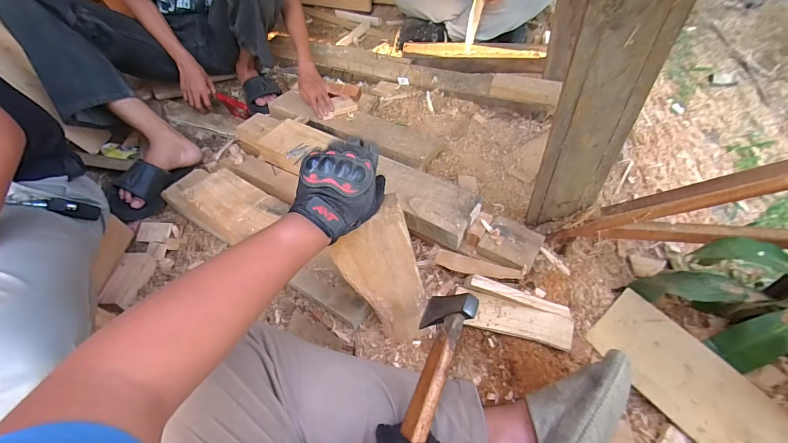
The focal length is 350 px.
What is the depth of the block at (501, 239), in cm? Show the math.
Opposite edges: (465, 232), (537, 256)
Physical size ≈ 15.0 cm
Size in the image = √((537 − 465)² + (256 − 232)²) = 76 px
Depth = focal length × physical size / size in the image = 350 × 15.0 / 76 = 69.1 cm
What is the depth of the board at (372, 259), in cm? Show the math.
Opposite edges: (385, 197), (426, 335)
Physical size ≈ 23.4 cm
Size in the image = √((426 − 385)² + (335 − 197)²) = 144 px
Depth = focal length × physical size / size in the image = 350 × 23.4 / 144 = 56.9 cm
